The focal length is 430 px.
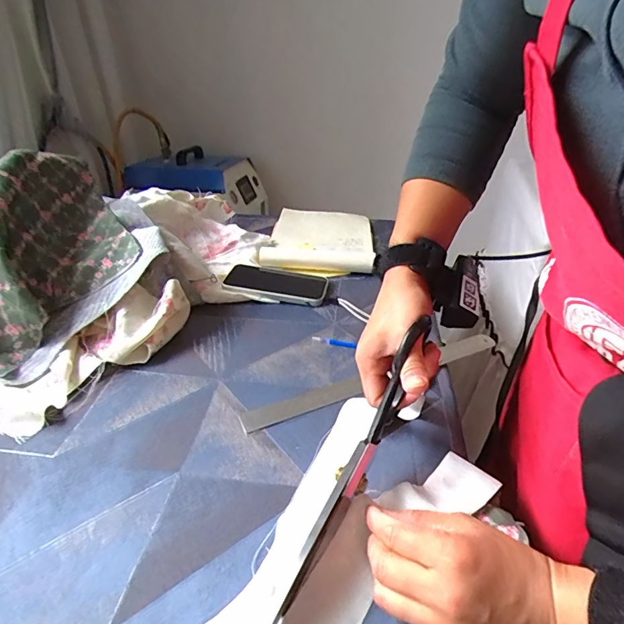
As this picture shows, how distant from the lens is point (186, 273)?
25.34 inches

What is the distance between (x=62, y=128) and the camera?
112.0 centimetres

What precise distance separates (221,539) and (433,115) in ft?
1.342

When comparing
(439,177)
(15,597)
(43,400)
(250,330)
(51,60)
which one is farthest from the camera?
(51,60)

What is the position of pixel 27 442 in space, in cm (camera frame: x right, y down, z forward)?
(-27.2, 12.5, 40.8)

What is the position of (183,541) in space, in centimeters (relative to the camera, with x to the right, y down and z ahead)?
(-10.0, 17.9, 33.2)

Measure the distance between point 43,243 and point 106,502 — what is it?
14.60 inches

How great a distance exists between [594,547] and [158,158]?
4.645ft

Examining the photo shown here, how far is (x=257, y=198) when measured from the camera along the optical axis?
1384mm

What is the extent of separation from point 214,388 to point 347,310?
220 millimetres

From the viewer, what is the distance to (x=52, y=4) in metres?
0.982

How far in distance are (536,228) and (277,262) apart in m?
0.558

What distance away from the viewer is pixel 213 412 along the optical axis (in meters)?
0.443

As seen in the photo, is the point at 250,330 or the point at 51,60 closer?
the point at 250,330

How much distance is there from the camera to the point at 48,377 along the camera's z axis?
18.79 inches

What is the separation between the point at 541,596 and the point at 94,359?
0.464 meters

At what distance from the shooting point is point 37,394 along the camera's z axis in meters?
0.455

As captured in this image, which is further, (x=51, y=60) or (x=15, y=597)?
(x=51, y=60)

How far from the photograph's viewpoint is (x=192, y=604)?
293mm

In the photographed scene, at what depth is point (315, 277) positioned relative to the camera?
67.9 centimetres

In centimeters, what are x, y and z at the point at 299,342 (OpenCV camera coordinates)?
(-1.6, 3.9, 54.5)

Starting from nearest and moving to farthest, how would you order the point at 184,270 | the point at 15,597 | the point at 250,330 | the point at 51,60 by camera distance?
the point at 15,597 → the point at 250,330 → the point at 184,270 → the point at 51,60

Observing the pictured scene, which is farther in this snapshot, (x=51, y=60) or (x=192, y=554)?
(x=51, y=60)
